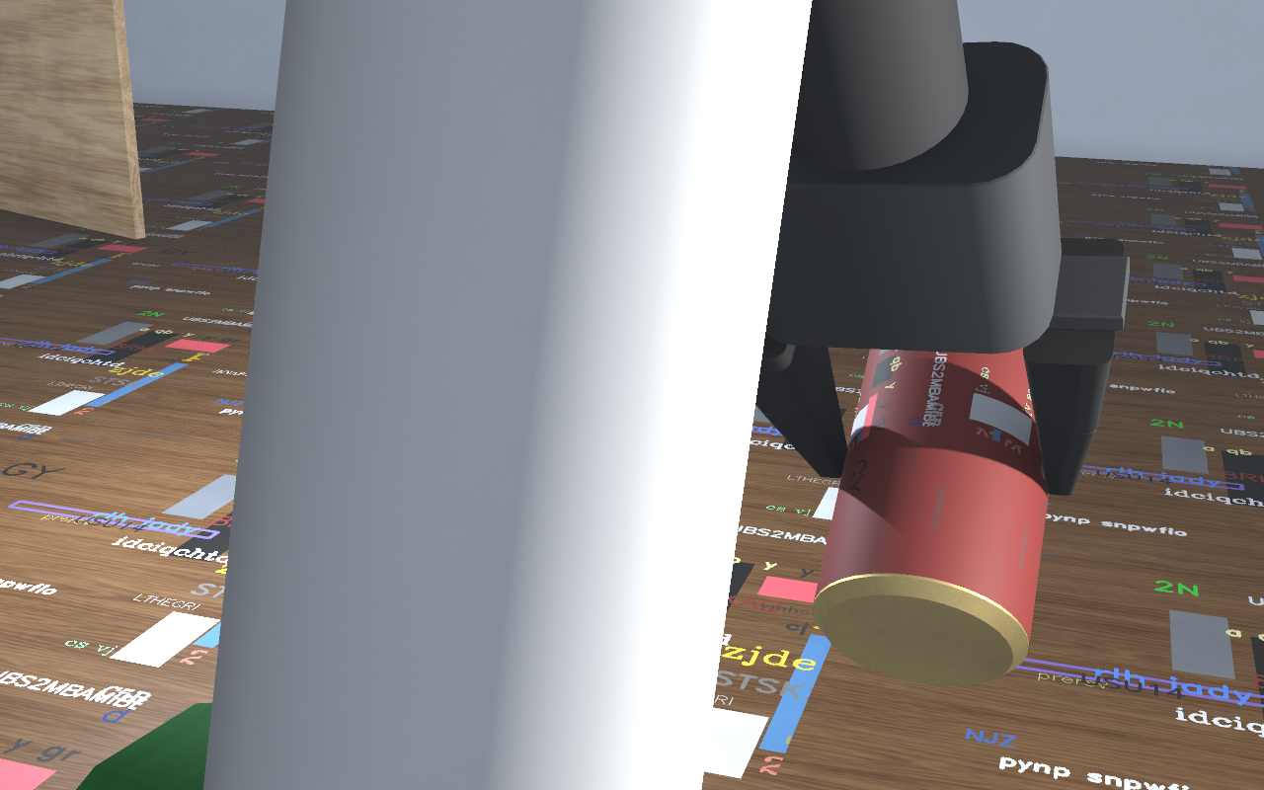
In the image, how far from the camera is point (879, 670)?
46.8cm

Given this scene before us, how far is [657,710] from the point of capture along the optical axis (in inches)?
8.29

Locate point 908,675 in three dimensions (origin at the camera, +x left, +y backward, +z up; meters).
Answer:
(-0.088, -0.466, -0.090)

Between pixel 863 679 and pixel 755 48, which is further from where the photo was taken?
pixel 863 679

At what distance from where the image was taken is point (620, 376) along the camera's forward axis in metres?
0.20

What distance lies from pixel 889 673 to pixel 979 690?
1.005ft

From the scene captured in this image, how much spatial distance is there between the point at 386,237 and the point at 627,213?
0.105 ft

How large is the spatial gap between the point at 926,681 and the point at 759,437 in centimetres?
64.9

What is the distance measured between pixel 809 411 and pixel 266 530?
0.855 ft

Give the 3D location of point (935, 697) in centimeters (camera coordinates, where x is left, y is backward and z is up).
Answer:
(-15.5, -74.5, -15.5)

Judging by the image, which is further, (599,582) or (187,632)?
(187,632)

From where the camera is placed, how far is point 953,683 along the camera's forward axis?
1.515ft

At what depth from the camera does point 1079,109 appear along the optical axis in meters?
2.42

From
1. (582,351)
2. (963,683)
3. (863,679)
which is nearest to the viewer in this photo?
(582,351)

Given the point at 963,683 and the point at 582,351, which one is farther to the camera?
the point at 963,683

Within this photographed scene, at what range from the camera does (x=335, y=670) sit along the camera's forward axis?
19.9cm

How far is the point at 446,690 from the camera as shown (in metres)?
0.20

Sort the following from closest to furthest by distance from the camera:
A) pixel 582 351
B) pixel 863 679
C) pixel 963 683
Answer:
pixel 582 351, pixel 963 683, pixel 863 679

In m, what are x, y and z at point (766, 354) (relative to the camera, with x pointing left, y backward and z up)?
(-0.038, -0.412, 0.012)

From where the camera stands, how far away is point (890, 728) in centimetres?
71.6

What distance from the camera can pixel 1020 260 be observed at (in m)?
0.35

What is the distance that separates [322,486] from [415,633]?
0.02 metres

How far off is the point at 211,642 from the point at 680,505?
25.29 inches
